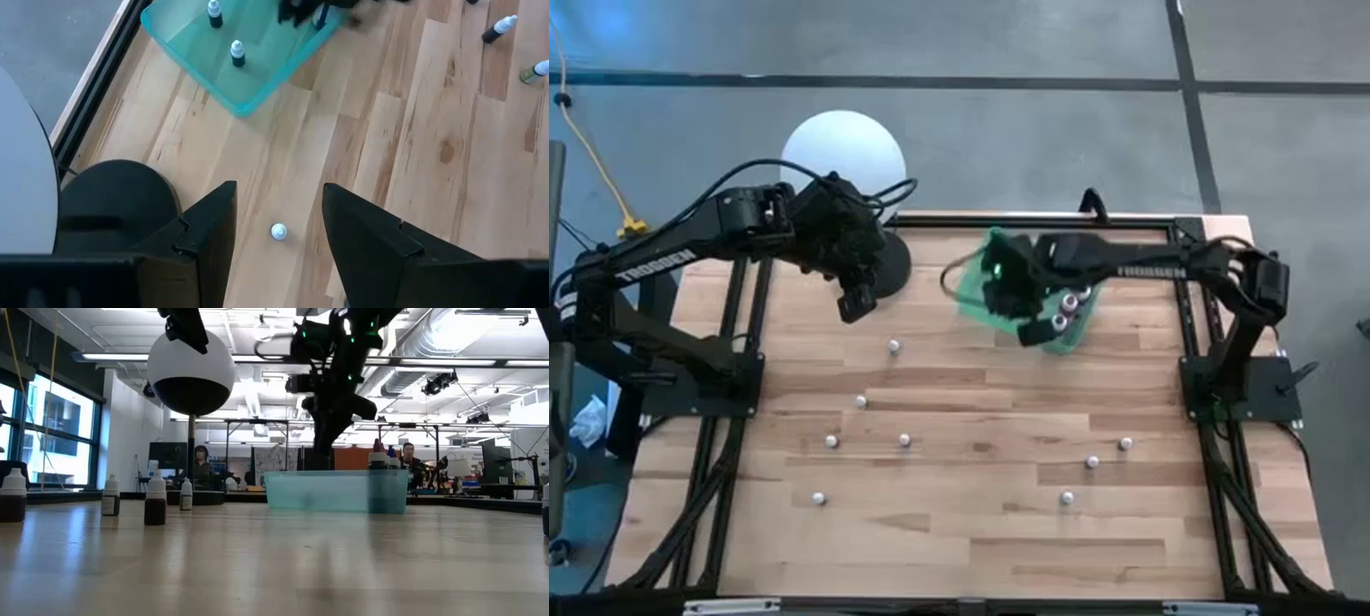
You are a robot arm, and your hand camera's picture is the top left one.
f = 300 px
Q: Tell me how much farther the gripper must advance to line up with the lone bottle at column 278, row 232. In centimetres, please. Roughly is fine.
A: 19 cm
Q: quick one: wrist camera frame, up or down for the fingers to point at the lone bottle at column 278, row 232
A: down
